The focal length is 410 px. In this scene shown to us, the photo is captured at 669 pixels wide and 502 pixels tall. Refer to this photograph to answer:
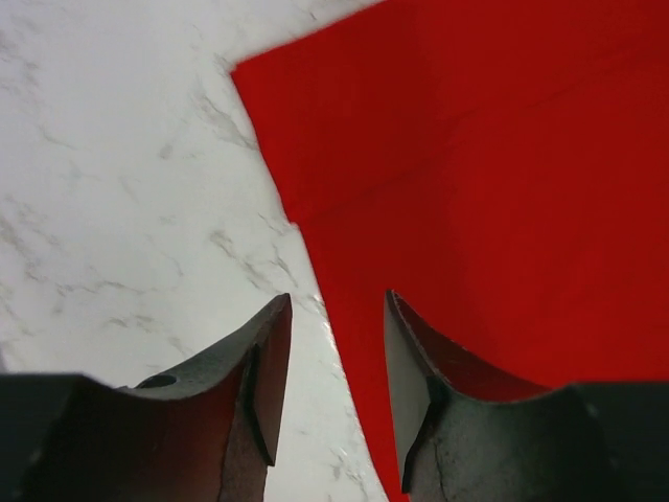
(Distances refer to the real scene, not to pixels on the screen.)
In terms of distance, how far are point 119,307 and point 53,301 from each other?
0.171 ft

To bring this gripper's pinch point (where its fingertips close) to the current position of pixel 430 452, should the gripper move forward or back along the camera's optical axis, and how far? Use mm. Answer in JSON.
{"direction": "back", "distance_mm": 76}

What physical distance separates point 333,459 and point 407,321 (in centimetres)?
23.4

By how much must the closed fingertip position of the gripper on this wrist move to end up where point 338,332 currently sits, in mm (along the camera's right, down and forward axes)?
(0, 39, 148)

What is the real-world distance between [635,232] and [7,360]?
0.47 metres

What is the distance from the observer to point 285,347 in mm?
131

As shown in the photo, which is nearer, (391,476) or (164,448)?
(164,448)

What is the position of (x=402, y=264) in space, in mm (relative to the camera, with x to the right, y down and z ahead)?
(44, 8, 293)

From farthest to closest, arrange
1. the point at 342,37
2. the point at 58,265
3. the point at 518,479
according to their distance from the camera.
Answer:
the point at 58,265 → the point at 342,37 → the point at 518,479

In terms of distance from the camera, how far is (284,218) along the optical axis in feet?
0.97

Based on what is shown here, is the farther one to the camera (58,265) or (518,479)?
(58,265)

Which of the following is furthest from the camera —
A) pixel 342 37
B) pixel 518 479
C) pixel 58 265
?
pixel 58 265

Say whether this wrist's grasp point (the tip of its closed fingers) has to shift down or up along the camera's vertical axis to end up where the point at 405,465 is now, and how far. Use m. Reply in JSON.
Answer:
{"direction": "down", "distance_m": 0.034}

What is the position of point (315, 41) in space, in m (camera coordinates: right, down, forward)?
(-0.018, -0.149, 0.287)

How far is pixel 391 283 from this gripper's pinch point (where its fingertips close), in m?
0.15

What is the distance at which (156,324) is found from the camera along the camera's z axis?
306mm

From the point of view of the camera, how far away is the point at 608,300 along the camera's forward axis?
28.7 centimetres

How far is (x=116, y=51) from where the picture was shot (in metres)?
0.30

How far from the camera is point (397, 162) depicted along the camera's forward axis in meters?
0.29

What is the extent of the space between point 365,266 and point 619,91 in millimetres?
212

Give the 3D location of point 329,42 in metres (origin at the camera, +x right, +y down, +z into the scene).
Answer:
(-0.008, -0.147, 0.286)

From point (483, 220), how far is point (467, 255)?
0.089 feet

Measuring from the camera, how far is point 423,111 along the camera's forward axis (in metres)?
0.28

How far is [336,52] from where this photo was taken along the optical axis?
0.28 meters

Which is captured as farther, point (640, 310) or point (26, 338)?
point (26, 338)

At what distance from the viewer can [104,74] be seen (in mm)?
297

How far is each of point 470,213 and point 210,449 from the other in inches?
10.24
